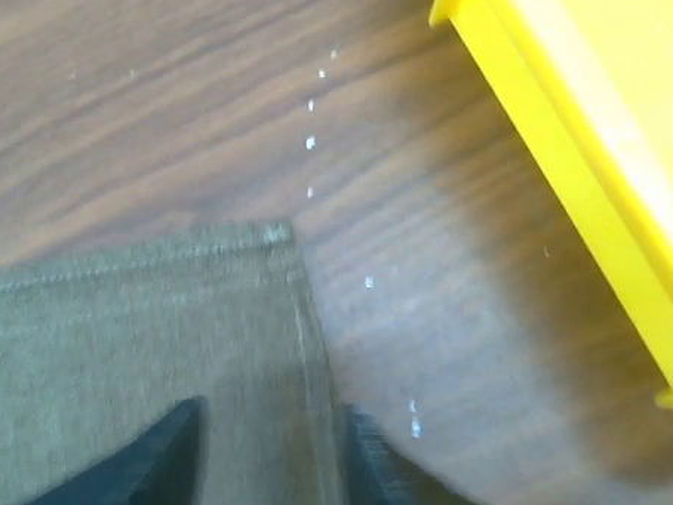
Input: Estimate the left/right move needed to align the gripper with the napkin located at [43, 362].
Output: left 8 cm
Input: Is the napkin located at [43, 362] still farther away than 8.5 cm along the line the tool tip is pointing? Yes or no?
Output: no
